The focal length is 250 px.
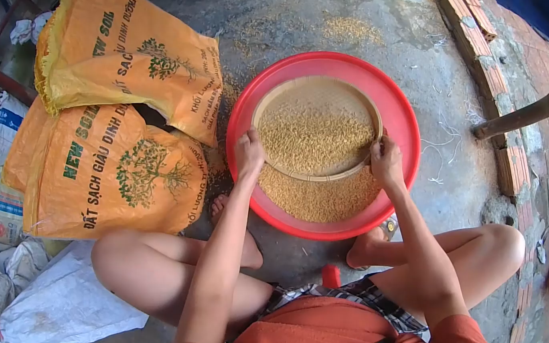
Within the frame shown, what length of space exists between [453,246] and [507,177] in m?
0.523

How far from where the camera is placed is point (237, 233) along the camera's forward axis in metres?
0.404

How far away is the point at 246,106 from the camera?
598 mm

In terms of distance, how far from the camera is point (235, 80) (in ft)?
2.447

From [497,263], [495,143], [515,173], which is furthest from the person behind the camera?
[495,143]

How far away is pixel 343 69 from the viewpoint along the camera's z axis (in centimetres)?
59.1

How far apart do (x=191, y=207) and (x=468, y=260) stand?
0.638 metres

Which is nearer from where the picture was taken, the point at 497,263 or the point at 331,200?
the point at 497,263

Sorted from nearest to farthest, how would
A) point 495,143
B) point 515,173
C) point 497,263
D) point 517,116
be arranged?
point 497,263 → point 517,116 → point 515,173 → point 495,143

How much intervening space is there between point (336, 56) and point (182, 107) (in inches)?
17.11

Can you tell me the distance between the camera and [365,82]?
614 millimetres

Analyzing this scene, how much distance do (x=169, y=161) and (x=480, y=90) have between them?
102.3 centimetres

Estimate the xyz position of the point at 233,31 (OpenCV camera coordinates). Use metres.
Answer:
(-0.164, -0.497, 0.777)

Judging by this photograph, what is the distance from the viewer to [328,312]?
30.6 centimetres

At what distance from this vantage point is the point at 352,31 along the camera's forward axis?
28.90 inches

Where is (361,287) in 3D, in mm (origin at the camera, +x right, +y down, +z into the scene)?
(163, 228, 423)

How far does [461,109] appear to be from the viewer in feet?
2.142

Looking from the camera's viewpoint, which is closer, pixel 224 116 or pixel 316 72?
pixel 316 72

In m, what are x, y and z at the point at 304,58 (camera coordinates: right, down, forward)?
(0.070, -0.296, 0.596)

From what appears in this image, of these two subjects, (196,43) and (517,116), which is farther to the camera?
(196,43)

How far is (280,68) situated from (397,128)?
350 mm

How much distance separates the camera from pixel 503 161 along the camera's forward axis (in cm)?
56.1

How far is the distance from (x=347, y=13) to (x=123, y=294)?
1.021 metres
